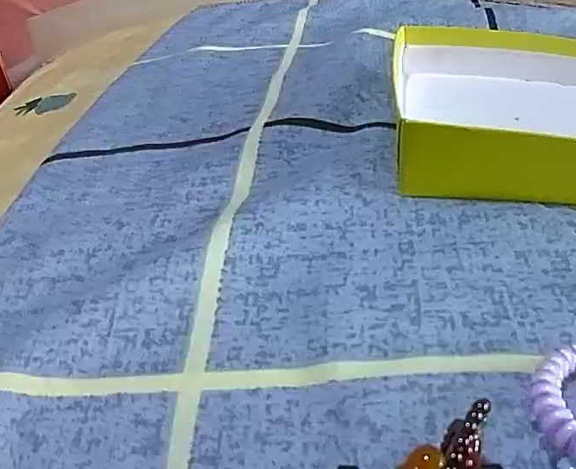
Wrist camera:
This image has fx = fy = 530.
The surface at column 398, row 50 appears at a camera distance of 27.4cm.
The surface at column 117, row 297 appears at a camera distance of 18.8cm.
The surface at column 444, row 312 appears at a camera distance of 16.1cm.
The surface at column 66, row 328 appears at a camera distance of 17.9cm.
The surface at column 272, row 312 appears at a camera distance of 17.2cm.
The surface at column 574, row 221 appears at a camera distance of 18.6cm.
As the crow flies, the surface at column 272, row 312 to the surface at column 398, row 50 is 17.3cm.
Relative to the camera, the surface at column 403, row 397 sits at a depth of 13.8cm.
